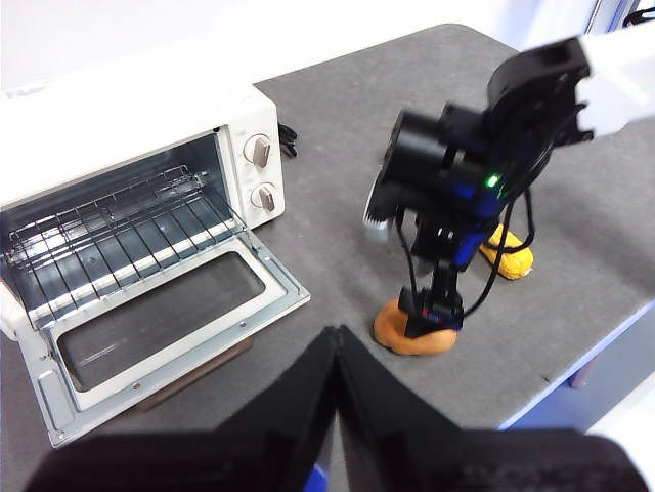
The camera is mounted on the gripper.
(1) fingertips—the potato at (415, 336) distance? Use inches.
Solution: 16.1 in
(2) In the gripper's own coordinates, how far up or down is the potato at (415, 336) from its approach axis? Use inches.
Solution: down by 8.0 in
